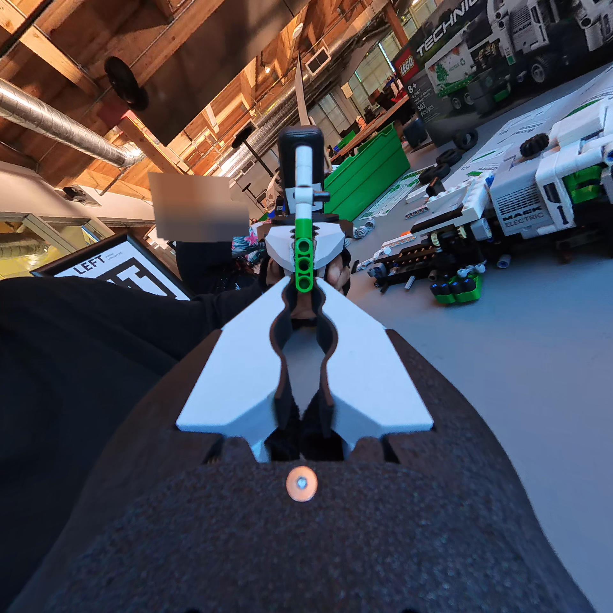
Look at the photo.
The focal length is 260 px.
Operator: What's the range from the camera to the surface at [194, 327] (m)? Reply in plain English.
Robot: Looks like 0.41 meters.
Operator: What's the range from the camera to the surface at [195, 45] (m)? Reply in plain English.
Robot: Looks like 3.28 meters.
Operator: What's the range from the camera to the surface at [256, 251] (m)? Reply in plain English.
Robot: Looks like 1.27 meters.
